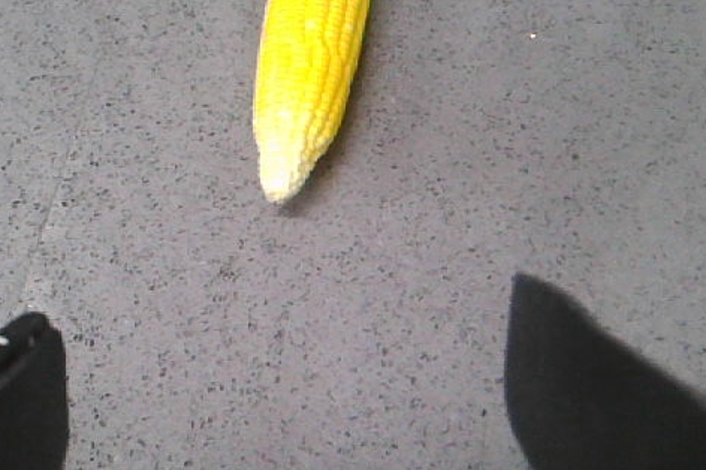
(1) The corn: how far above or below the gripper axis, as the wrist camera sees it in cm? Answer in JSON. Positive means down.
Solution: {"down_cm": -1.5}
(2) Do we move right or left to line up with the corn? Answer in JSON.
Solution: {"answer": "right"}
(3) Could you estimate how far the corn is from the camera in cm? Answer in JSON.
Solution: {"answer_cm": 34.2}
